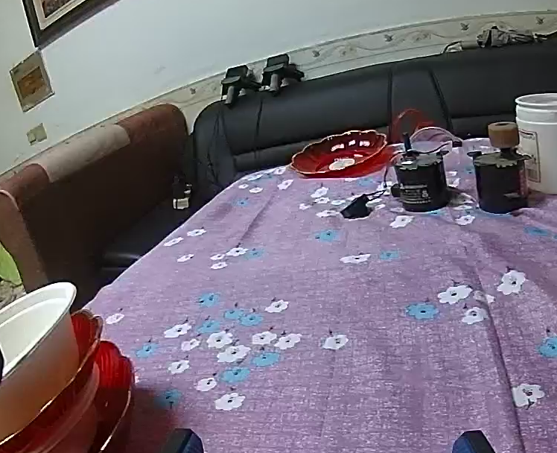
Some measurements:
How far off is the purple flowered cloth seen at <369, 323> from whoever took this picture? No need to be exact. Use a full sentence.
The camera is separated from the purple flowered cloth seen at <369, 323> by 13in.

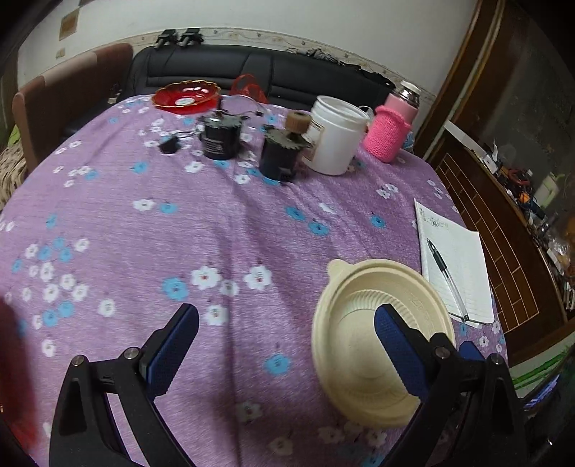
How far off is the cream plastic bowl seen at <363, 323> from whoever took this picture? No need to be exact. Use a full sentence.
The camera is separated from the cream plastic bowl seen at <363, 323> by 8in.

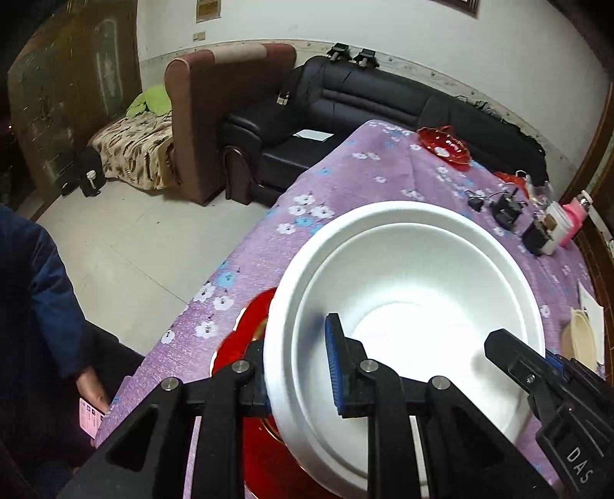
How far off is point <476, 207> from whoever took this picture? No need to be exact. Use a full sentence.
The camera is separated from point <476, 207> by 15in.

